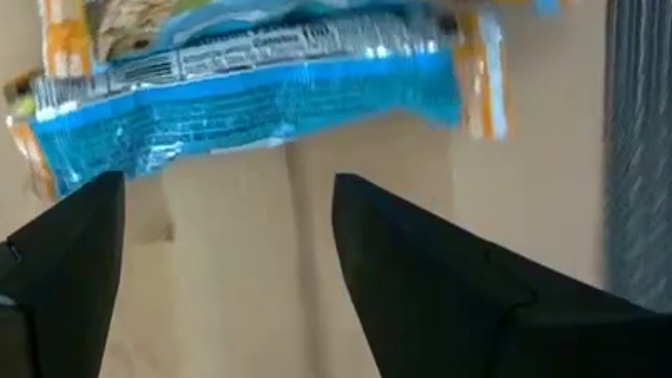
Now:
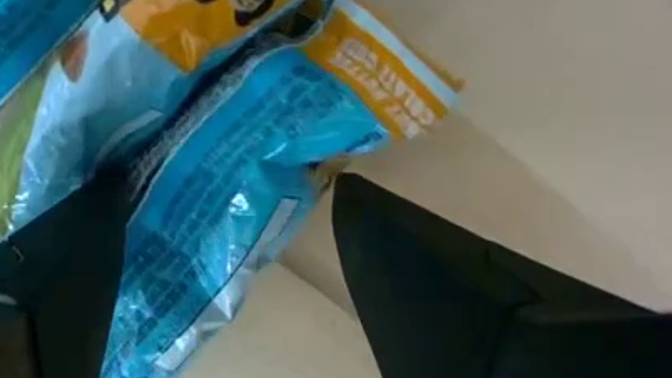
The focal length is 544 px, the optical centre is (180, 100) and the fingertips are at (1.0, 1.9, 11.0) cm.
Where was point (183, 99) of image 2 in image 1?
[365, 4]
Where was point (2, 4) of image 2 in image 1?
out of view
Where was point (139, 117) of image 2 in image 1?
out of view
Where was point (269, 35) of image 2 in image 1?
[434, 18]
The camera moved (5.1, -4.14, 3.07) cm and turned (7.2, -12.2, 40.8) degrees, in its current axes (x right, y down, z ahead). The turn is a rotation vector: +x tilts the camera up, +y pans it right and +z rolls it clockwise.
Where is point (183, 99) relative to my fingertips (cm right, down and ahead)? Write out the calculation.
Match in image 1: (365, 4)
Lens distortion: small
Without the rotation = (365, 4) rotated by (-7.2, 12.2, -40.8) degrees = (394, -80)
Parallax in x = 394 - 183 = 211 px
Pixels from centre = 394 - 180 = 214 px
Depth = (focal length · move right - pixels from centre · move ahead) / parallax = (544 · 5.1 - 214 · 3.07) / 211 = (2774.4 - 656.98) / 211 = 2117.42 / 211 = 10.0 cm
Right of the camera = (x - centre x) · depth / focal length = (183 - 180) · 10.0 / 544 = 0.1 cm
Down from the camera = (y - centre y) · depth / focal length = (99 - 100) · 10.0 / 544 = 0.0 cm
From the fingertips = (right, down, depth) - fingertips = (0.1, 0.0, 10.0) - (1.0, 1.9, 11.0) = (-0.9, -1.9, -1.0) cm
Between the fingers? no
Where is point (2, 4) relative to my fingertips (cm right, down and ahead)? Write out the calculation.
Match in image 1: out of view, so can't triangulate
Depth by eye ≈ 9.2 cm
Right of the camera = (x - centre x) · depth / focal length = (2 - 180) · 9.2 / 544 = -3.0 cm
Down from the camera = (y - centre y) · depth / focal length = (4 - 100) · 9.2 / 544 = -1.6 cm
From the fingertips = (right, down, depth) - fingertips = (-3.0, -1.6, 9.2) - (1.0, 1.9, 11.0) = (-4.0, -3.5, -1.8) cm
Between the fingers? no
